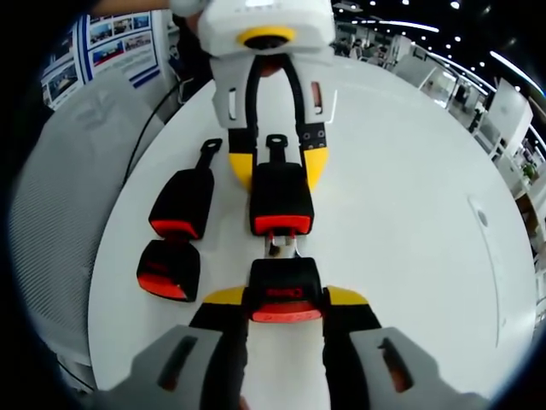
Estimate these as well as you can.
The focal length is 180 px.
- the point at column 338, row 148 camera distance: 0.23 m
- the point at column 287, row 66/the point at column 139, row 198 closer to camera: the point at column 287, row 66
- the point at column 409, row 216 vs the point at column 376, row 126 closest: the point at column 409, row 216
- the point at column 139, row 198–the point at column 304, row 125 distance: 0.21 m
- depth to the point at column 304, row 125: 0.13 m
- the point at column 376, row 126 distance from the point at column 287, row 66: 0.25 m
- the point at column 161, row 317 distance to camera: 0.11 m
